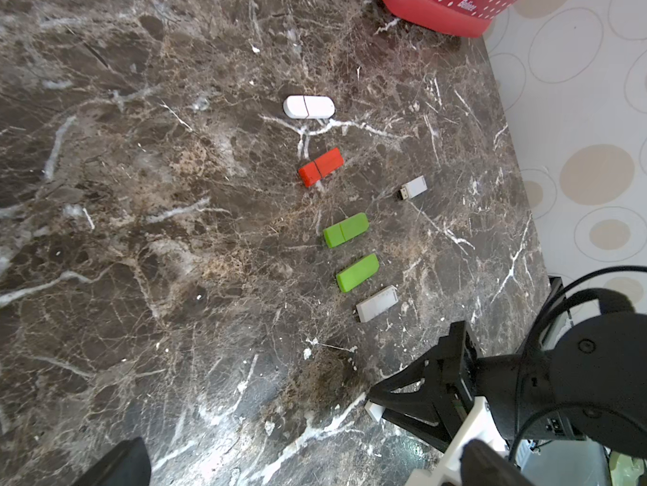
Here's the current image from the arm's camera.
How far to go forward till I'm level with the white oval drive? Round it.
Approximately 27 cm.

in gripper frame, up/down to the white oval drive? Round it.
Up by 9 cm.

